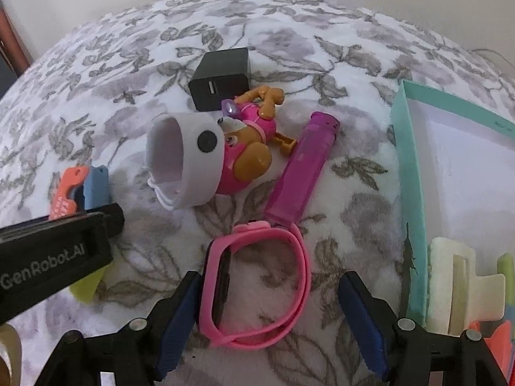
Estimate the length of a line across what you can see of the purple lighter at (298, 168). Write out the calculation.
True span ≈ 2.0 cm
Opposite edges: (287, 163), (319, 177)
Span in pixels = √((319 − 287)² + (177 − 163)²) = 35 px
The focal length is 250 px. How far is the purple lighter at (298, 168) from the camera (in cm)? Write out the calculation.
Distance = focal length × true span ÷ span in pixels = 250 × 2.0 ÷ 35 = 14.3 cm
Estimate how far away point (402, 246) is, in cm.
12.6
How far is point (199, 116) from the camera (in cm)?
10.5
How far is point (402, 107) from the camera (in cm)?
13.6
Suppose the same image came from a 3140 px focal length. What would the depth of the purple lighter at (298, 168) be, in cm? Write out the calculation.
Distance = focal length × true span ÷ span in pixels = 3140 × 2.0 ÷ 35 = 179.4 cm
